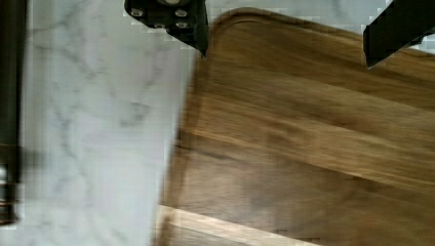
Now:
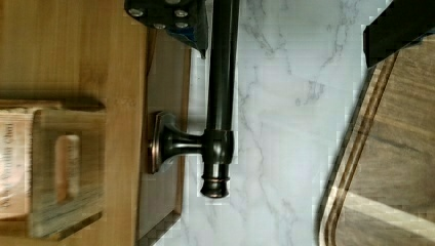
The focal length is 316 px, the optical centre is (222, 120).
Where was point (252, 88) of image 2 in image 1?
[74, 112]
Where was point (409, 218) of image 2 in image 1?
[238, 228]
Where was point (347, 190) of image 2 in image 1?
[173, 207]
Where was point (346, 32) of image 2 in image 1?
[164, 57]
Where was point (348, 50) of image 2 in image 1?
[168, 74]
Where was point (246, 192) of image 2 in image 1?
[72, 227]
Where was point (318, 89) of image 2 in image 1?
[143, 110]
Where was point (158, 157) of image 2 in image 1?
out of view
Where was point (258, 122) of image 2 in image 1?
[82, 149]
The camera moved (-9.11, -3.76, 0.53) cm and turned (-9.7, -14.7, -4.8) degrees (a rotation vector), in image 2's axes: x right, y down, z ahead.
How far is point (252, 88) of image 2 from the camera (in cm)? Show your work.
In image 1: (74, 112)
Lens distortion: small
Corrected for the turn = (74, 112) rotated by (9.7, 14.7, 4.8) degrees = (165, 52)
Disparity in x = 165 - 252 = -87 px
Pixels from centre = 165 - 222 = -57 px
Depth = (focal length × move right - pixels from centre × move ahead) / disparity = (316 × (-9.11) - (-57) × 0.53) / (-87) = (-2878.76 - (-30.21)) / (-87) = -2848.55 / (-87) = 32.7 cm
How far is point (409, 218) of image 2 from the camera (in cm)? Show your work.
In image 1: (238, 228)
Lens distortion: small
Corrected for the turn = (238, 228) rotated by (9.7, 14.7, 4.8) degrees = (313, 178)
Disparity in x = 313 - 409 = -96 px
Pixels from centre = 313 - 222 = 91 px
Depth = (focal length × move right - pixels from centre × move ahead) / disparity = (316 × (-9.11) - 91 × 0.53) / (-96) = (-2878.76 - 48.23) / (-96) = -2926.99 / (-96) = 30.5 cm
